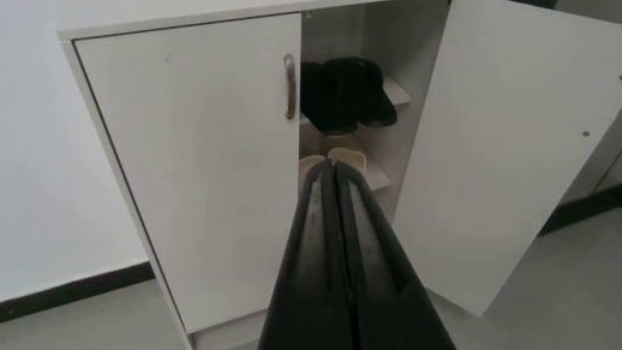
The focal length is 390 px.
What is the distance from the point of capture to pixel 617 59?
43.7cm

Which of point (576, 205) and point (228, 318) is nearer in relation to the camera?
point (228, 318)

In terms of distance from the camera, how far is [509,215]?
61.7cm

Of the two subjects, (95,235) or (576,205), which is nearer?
(95,235)

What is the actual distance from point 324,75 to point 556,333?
2.595ft

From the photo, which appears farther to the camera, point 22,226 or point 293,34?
point 22,226

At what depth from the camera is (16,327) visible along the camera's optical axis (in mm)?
822

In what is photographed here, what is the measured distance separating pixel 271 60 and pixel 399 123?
31.7 centimetres

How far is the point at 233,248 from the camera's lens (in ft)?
1.958

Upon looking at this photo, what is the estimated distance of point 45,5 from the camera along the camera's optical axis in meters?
0.527

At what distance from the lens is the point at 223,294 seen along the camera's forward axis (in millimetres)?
661

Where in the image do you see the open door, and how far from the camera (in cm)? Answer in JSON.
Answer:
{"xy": [520, 125], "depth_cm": 52.9}

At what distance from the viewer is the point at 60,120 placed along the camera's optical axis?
62.7 centimetres

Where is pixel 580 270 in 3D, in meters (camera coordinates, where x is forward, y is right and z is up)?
(1.018, 0.688, -0.243)

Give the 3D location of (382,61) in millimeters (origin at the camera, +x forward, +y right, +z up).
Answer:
(691, 122, 194)

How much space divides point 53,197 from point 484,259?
77.7 cm

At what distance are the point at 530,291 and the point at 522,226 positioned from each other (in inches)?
17.95

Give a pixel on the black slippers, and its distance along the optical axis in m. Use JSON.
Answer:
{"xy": [351, 90], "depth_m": 0.606}

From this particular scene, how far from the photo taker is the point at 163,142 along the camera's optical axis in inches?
17.01
